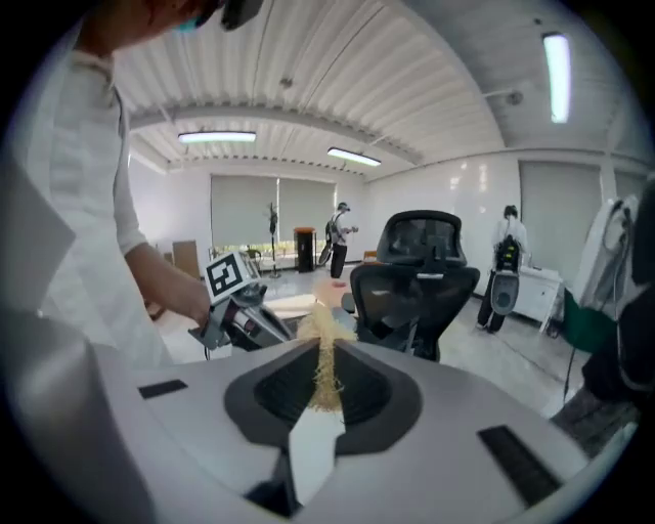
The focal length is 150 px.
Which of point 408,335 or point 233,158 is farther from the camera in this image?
point 233,158

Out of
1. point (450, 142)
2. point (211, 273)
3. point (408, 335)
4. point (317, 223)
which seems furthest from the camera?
point (317, 223)

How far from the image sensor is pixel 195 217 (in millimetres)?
2907

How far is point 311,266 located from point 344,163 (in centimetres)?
279.1

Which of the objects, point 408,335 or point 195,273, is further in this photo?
point 195,273

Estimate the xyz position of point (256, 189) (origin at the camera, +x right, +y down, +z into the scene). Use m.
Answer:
(-1.831, -1.795, 3.409)

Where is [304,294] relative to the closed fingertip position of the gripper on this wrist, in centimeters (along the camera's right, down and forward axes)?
(-46.3, 52.9, 264.2)

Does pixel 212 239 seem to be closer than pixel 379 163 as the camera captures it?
No

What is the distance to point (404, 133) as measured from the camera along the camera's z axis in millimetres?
2037

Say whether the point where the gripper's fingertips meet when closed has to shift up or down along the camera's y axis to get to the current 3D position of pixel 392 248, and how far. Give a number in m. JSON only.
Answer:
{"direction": "up", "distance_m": 0.102}

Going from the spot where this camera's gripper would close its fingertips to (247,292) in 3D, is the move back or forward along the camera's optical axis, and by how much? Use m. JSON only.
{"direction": "forward", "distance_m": 0.112}

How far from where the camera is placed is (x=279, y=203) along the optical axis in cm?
369.1

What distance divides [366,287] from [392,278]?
0.316ft

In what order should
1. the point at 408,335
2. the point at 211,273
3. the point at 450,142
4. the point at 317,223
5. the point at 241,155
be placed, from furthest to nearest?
1. the point at 317,223
2. the point at 241,155
3. the point at 450,142
4. the point at 408,335
5. the point at 211,273

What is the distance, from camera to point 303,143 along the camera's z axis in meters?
2.63

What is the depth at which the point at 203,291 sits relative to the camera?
0.720 ft

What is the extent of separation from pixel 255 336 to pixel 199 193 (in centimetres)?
435.0

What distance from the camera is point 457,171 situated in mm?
2239

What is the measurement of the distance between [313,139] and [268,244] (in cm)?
257.7

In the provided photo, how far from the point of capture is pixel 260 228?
3.61m

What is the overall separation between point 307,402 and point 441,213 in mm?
575

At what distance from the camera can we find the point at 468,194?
215.7 centimetres

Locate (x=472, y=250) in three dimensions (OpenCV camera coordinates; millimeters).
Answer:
(2554, -217, 2202)

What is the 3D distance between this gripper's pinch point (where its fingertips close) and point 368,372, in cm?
5.0

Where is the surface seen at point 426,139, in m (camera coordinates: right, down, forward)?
(1.717, -2.199, 2.069)

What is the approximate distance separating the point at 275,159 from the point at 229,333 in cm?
420.1

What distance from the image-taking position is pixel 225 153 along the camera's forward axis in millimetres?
2616
